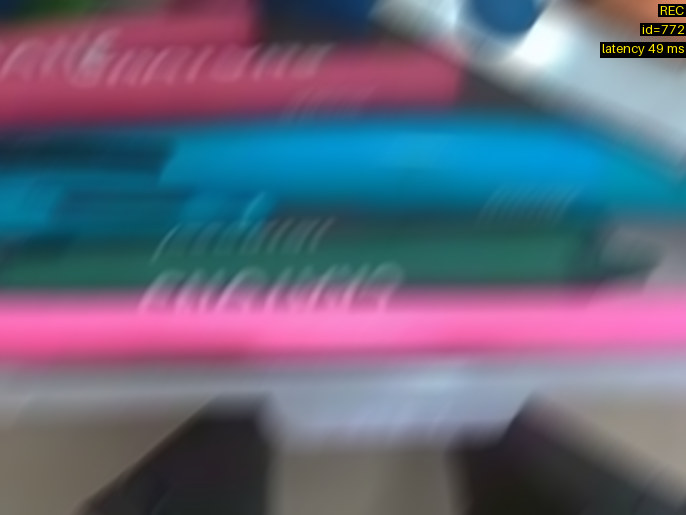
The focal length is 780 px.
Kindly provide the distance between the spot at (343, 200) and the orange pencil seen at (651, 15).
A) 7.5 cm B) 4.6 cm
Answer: B
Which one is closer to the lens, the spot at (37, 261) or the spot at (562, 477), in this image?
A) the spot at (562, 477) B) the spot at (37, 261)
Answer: A
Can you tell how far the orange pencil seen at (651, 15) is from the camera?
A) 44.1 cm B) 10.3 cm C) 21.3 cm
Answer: B
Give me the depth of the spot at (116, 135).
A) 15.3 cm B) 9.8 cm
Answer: B
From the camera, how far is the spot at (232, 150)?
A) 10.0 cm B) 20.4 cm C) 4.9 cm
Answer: A
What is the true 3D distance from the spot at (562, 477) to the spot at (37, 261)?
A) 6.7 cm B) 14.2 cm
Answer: A
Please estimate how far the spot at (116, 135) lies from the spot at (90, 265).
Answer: 1.7 cm.
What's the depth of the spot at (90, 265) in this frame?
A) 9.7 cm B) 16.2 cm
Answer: A
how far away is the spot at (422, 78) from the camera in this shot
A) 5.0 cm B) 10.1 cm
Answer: B
